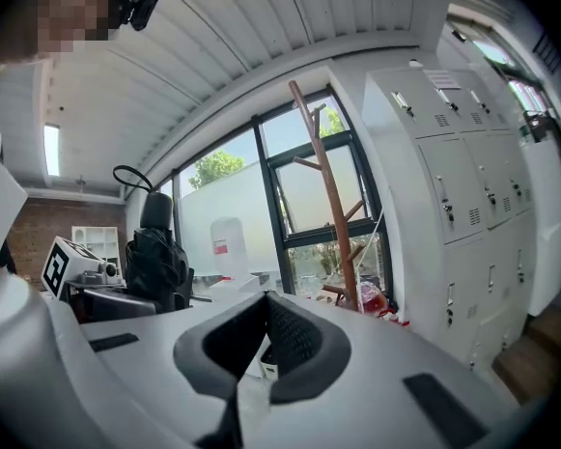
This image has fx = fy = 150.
does pixel <284, 182> sit further than 3 m away from the lens
(Y/N)
N

Determine the distance from pixel <190, 270> to pixel <147, 165>. Use meters.
2.09

Find the distance between pixel <260, 233> and pixel <224, 215>. Use meters.
0.53

Say whether pixel <147, 165> sits closer to the lens than pixel <260, 233> does. (Y/N)
N

Give me the direct distance from pixel <190, 205> to pixel <284, 182>. Use meters.
1.44

What's the camera's distance to pixel <291, 186>, in meters?
1.48

Now determine: pixel <190, 270> or pixel <190, 205>, which is farther from the camera?
pixel <190, 205>

